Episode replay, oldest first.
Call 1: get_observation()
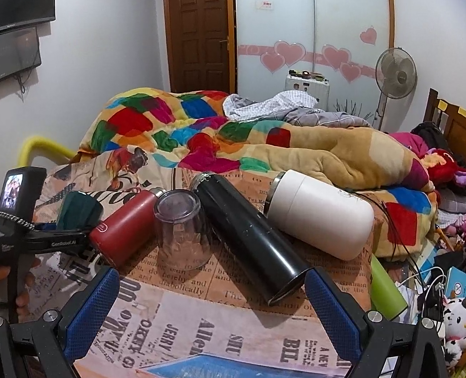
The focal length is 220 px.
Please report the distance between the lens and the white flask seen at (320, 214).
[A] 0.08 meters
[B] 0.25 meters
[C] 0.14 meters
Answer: [B]
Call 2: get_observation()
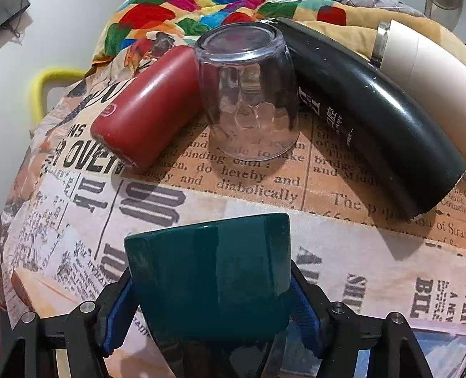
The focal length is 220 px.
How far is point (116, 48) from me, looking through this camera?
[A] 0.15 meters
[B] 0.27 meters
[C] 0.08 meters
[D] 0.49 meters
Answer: [D]
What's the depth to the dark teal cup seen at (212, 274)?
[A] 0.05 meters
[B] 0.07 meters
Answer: [B]
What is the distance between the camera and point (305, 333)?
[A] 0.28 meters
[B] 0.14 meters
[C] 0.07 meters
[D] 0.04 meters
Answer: [C]
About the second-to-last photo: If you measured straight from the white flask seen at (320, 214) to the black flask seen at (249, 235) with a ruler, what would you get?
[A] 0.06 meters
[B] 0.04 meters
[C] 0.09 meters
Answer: [C]
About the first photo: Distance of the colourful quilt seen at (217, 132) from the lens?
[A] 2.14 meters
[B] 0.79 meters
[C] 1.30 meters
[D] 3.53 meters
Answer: [B]
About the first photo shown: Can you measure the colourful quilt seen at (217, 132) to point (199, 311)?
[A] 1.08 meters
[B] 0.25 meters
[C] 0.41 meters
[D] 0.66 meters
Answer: [D]
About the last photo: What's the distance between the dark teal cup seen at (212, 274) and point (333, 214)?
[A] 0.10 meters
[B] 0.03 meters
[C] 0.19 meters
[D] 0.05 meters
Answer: [A]
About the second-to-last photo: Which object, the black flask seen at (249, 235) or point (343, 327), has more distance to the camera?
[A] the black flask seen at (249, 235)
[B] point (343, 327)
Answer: [A]
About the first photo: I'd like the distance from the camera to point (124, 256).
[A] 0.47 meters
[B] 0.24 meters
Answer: [B]
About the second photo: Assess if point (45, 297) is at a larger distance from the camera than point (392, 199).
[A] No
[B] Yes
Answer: [B]
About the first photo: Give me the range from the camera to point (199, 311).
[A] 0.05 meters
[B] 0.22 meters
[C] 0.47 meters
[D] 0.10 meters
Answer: [B]
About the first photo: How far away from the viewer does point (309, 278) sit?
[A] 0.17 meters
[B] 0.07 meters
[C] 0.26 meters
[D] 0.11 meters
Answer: [D]
